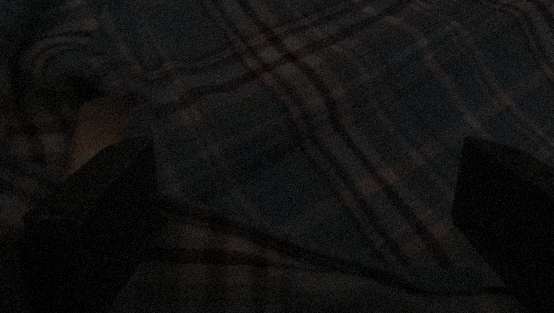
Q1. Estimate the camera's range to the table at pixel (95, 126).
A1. The table at pixel (95, 126) sits 11.6 centimetres from the camera.

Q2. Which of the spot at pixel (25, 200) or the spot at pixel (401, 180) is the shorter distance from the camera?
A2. Of the spot at pixel (25, 200) and the spot at pixel (401, 180), nearest the camera position is the spot at pixel (25, 200).

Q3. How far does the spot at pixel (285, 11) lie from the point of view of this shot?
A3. Measured from the camera, the spot at pixel (285, 11) is 14.3 centimetres away.

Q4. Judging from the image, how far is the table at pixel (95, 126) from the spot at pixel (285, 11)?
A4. The vector from the table at pixel (95, 126) to the spot at pixel (285, 11) has a length of 8.0 centimetres.

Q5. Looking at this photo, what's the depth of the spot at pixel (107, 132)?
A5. The spot at pixel (107, 132) sits 11.6 centimetres from the camera.

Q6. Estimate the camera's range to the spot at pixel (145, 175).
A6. As far as I can tell, the spot at pixel (145, 175) is 8.3 centimetres from the camera.

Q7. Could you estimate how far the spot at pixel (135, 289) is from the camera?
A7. Along the camera's viewing axis, the spot at pixel (135, 289) is 9.5 centimetres out.

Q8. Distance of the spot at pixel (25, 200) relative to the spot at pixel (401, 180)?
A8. The distance separating the spot at pixel (401, 180) and the spot at pixel (25, 200) is roughly 10.4 centimetres.

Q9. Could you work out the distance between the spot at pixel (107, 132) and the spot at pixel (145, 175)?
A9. A string stretched from the spot at pixel (107, 132) to the spot at pixel (145, 175) would measure 4.2 centimetres.

